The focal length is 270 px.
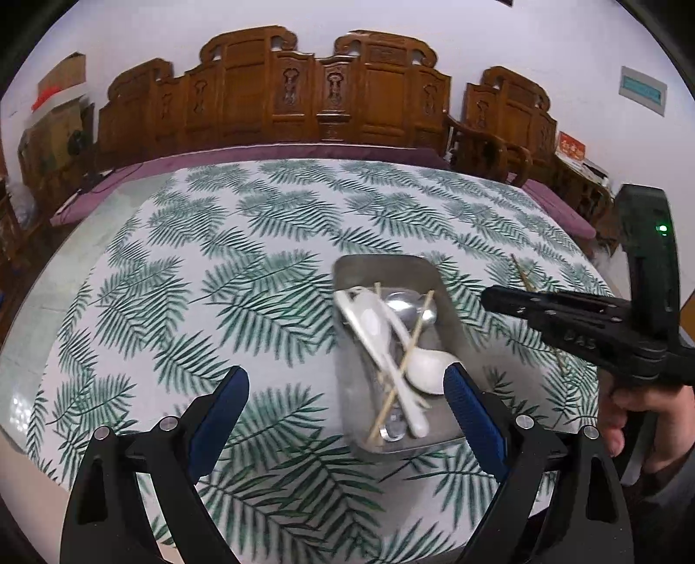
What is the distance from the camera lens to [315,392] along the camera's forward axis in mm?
242

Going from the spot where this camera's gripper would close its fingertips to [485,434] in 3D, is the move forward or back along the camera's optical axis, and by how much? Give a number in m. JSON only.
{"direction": "back", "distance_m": 0.056}

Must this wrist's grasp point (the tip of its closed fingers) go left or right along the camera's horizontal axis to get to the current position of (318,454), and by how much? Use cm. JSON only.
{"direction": "left", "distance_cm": 2.4}

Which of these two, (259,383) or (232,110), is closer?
(259,383)

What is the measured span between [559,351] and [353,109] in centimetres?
130.5

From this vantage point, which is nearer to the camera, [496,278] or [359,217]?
[496,278]

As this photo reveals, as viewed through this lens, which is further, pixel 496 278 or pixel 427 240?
pixel 427 240

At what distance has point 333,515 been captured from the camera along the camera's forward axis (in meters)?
0.163

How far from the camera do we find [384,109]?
109.1 cm

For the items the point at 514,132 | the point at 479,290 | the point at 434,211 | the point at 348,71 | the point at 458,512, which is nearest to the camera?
the point at 458,512

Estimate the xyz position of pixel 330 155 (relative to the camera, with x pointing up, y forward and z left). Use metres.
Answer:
(0.594, 1.022, 0.071)

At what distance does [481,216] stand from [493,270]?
19.3 centimetres

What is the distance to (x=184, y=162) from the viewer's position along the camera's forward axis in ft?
3.179

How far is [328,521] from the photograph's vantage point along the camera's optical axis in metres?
0.159

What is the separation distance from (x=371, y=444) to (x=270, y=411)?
9.6 centimetres

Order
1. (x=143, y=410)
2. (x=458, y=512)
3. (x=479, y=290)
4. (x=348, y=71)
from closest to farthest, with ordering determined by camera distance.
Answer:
(x=458, y=512) → (x=143, y=410) → (x=479, y=290) → (x=348, y=71)

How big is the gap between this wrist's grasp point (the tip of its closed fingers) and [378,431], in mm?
120

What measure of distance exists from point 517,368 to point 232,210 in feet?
1.724

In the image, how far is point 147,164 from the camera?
3.291 ft

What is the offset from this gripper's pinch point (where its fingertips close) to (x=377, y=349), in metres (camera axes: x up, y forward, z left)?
(-0.017, 0.124, -0.030)

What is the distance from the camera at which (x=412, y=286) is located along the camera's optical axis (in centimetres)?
33.5

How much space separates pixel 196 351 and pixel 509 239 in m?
0.577

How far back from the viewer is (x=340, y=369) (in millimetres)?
260

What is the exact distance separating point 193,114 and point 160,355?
139.9 centimetres

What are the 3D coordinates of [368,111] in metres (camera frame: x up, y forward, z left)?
(0.911, 1.098, -0.104)

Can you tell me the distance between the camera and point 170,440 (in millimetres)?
61

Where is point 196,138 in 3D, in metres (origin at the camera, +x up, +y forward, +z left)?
(0.830, 1.067, 0.793)
